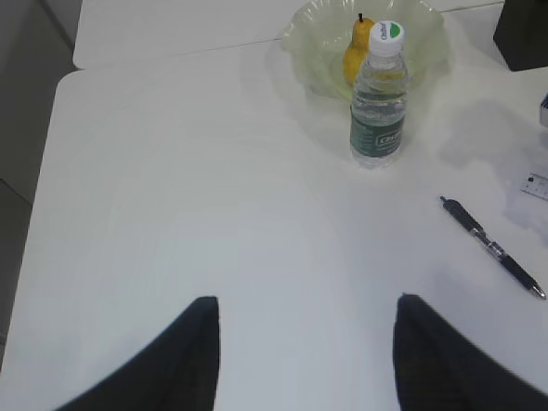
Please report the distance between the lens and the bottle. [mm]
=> 451
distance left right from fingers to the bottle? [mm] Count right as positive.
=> +78
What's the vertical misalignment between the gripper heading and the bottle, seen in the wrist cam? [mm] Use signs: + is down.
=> -23
